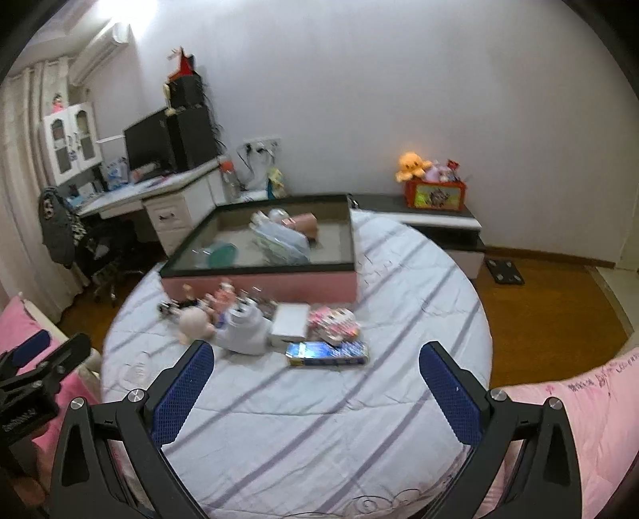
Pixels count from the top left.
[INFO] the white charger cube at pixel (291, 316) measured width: 0.039 metres
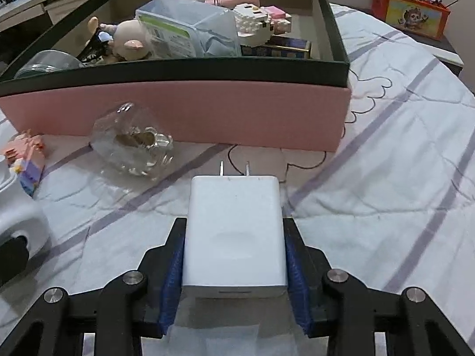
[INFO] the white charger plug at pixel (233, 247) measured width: 0.037 metres
